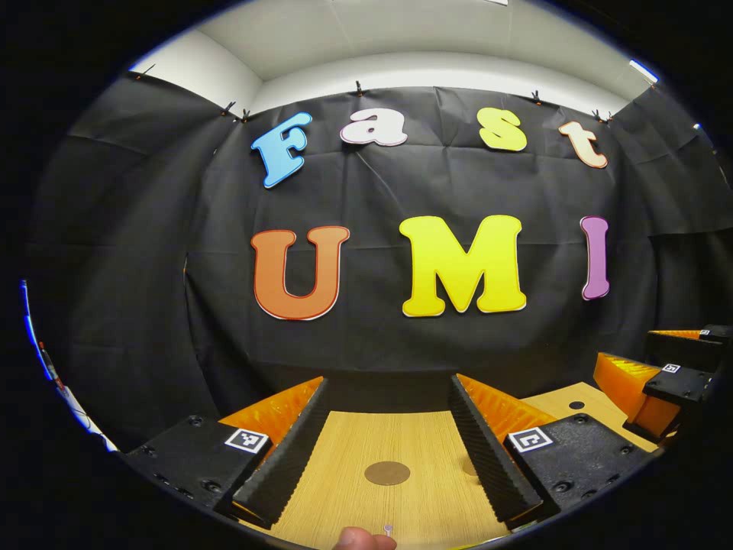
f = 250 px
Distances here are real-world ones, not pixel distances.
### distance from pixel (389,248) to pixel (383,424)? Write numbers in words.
five hundred seventy millimetres

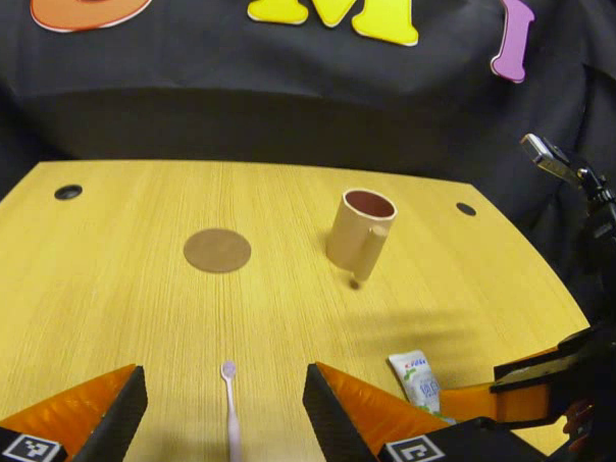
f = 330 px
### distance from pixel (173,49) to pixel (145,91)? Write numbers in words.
one hundred fourteen millimetres

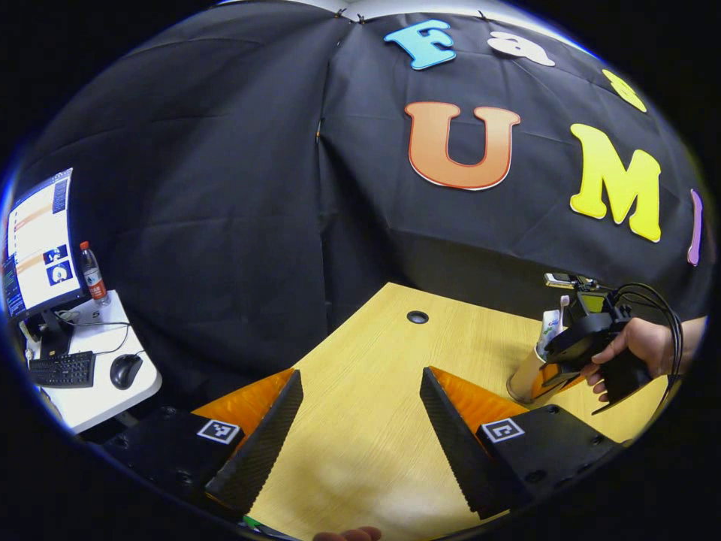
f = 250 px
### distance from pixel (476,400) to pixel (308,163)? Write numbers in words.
seven hundred forty-seven millimetres

